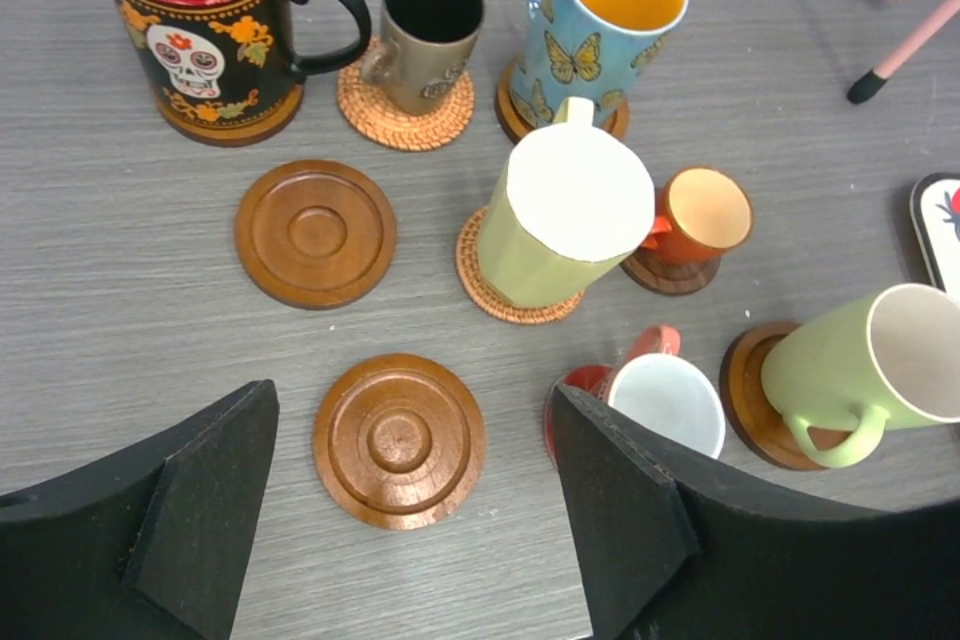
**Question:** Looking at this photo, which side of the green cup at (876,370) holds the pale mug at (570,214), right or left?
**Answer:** left

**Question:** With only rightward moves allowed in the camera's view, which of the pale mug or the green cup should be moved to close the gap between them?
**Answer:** the pale mug

